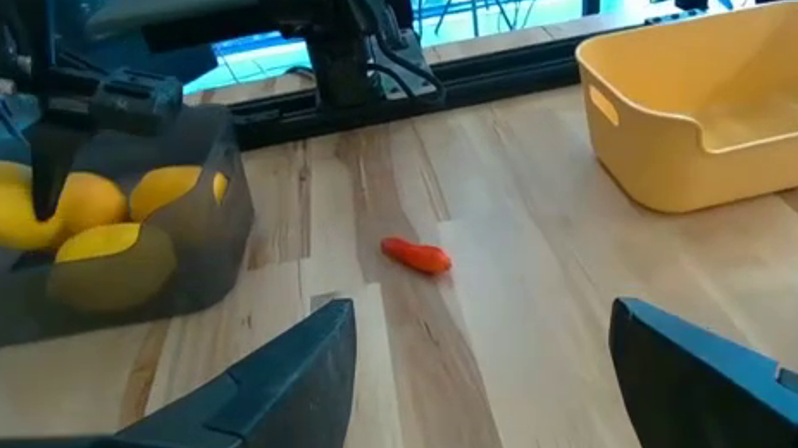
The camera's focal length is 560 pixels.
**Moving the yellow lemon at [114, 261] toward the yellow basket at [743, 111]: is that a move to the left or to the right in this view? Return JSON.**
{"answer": "right"}

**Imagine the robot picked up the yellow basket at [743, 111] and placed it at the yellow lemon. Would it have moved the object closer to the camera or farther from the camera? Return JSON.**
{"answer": "closer"}

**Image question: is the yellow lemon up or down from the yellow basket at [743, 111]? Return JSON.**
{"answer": "down"}

